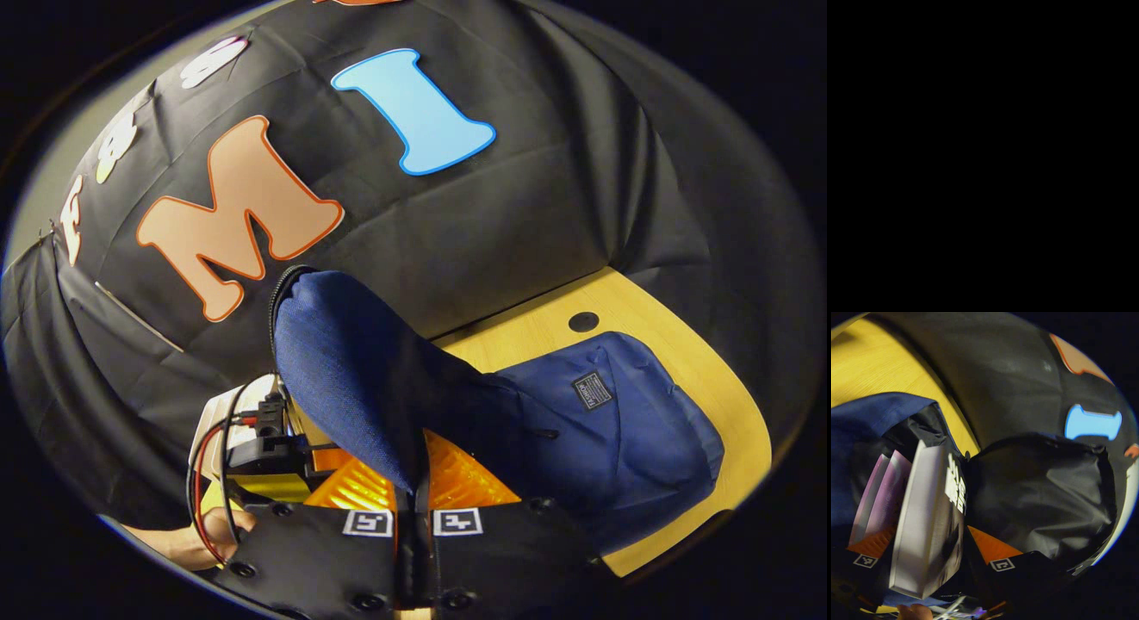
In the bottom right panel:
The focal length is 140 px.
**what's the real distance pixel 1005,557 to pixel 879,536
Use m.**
0.103 m

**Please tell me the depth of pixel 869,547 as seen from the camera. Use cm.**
5.5 cm

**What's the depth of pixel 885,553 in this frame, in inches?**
2.2 in

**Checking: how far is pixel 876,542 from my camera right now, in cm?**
6.5 cm

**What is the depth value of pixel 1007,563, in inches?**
2.6 in

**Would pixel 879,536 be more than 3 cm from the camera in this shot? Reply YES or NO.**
YES

